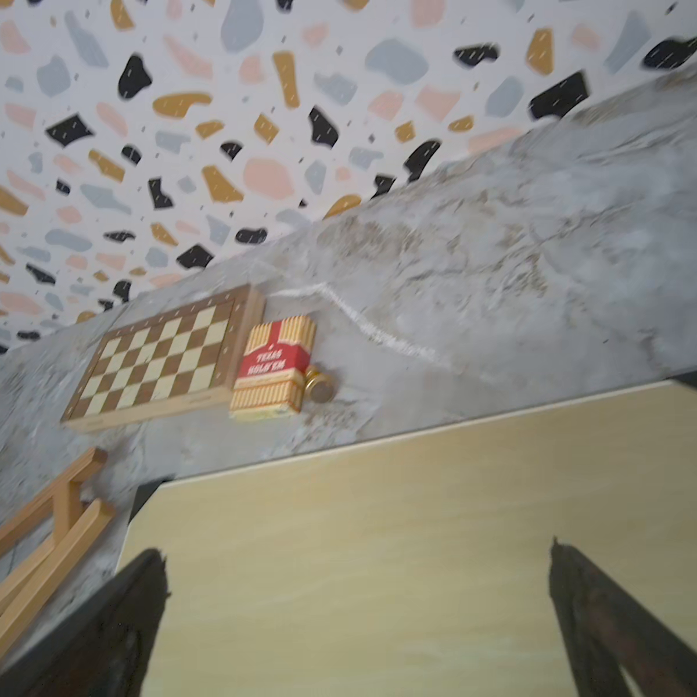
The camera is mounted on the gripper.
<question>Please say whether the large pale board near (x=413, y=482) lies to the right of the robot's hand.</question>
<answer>yes</answer>
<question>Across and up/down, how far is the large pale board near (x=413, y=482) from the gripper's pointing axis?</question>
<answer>The gripper should go 35 millimeters right and 107 millimeters down.</answer>
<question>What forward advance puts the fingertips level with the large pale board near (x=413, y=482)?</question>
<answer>135 millimeters.</answer>
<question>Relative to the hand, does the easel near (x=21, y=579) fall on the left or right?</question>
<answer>For the easel near (x=21, y=579), it's left.</answer>
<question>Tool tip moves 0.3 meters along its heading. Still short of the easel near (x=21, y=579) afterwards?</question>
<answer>no</answer>
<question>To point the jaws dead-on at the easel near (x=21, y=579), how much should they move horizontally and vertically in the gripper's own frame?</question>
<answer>Aligning the claw with the easel near (x=21, y=579) in gripper coordinates takes 318 millimeters left and 257 millimeters down.</answer>
